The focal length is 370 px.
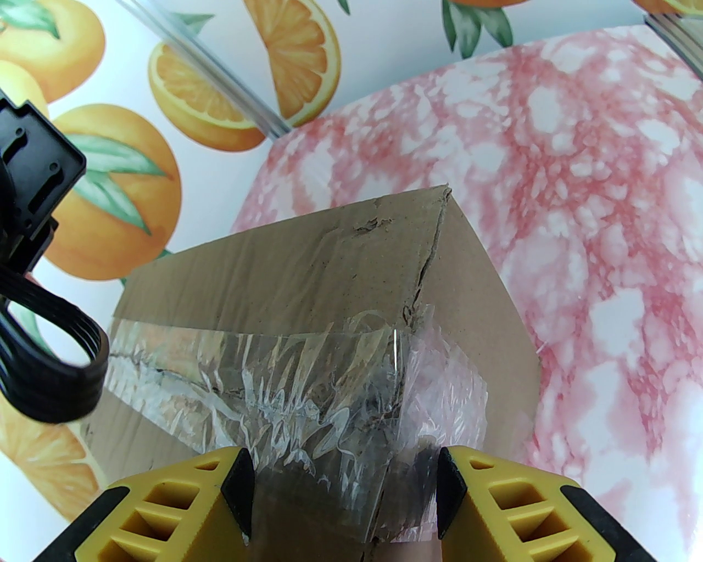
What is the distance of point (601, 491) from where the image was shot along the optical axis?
13.9 cm

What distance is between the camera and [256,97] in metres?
0.64

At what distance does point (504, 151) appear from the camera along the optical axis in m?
0.31

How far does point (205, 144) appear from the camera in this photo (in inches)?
22.48

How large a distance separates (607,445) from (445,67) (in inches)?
20.18

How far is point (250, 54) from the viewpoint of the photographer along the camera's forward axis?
0.55 meters

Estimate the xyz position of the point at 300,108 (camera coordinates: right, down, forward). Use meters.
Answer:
(-0.079, -0.333, 0.651)

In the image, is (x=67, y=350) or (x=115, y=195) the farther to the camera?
(x=115, y=195)

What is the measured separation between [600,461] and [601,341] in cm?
7.6

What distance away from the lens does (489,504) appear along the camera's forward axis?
0.06 metres

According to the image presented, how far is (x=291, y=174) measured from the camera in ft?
1.78

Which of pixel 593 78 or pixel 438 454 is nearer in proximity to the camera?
pixel 438 454

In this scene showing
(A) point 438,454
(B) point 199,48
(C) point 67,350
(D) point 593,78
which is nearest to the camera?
(A) point 438,454

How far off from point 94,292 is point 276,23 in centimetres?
50.0

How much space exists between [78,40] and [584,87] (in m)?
0.71

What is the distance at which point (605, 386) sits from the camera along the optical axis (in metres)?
0.17

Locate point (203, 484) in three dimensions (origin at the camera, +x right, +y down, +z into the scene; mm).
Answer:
(-30, 44, 68)
